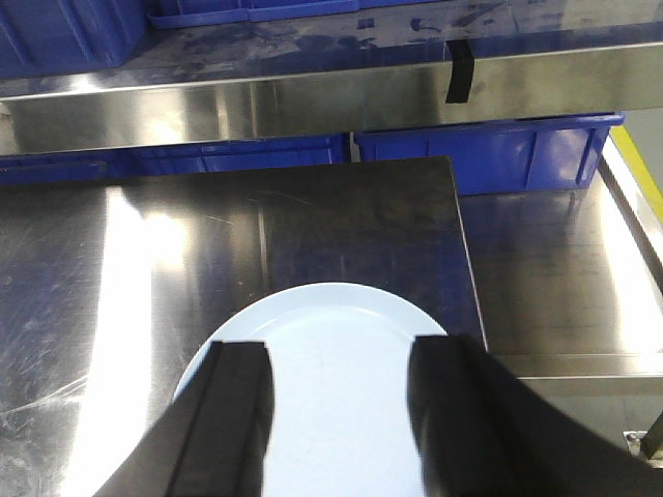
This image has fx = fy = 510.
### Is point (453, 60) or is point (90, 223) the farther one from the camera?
Point (90, 223)

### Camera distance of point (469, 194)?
About 106.4 cm

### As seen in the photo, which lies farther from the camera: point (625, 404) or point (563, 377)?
Point (625, 404)

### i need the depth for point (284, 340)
About 35.9 cm

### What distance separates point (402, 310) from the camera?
About 34.8 cm

